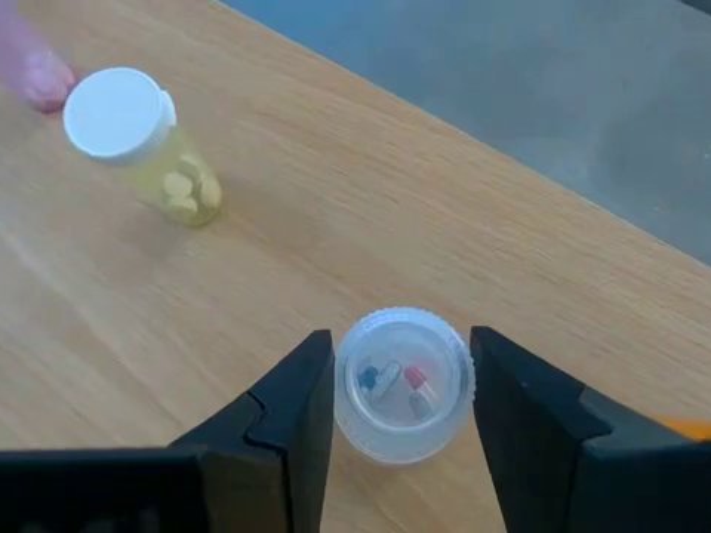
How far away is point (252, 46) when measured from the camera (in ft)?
0.66

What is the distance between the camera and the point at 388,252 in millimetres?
178

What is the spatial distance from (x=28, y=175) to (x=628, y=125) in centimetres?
122.3

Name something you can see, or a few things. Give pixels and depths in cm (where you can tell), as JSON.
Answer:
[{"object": "clear bottle", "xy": [402, 382]}, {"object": "yellow bottle", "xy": [147, 145], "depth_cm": 12.4}, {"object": "pink bottle", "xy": [2, 51], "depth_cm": 16.5}]

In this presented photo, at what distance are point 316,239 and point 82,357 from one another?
9.3 centimetres

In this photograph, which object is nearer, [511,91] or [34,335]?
[34,335]

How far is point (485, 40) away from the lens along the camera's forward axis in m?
1.17

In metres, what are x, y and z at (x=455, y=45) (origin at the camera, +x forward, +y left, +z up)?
(1.168, -0.244, 0.542)

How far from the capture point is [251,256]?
17.8 cm

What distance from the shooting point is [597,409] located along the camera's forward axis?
2.66 inches

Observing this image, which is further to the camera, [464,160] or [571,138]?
[571,138]

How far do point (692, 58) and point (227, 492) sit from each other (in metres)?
1.46

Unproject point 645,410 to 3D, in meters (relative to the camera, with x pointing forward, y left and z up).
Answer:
(0.162, -0.099, -0.049)

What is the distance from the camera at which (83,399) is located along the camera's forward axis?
16.7 centimetres

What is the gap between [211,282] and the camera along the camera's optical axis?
0.578 feet

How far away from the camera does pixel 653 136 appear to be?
1090 millimetres

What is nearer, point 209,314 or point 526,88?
point 209,314

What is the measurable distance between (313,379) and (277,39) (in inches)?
6.68
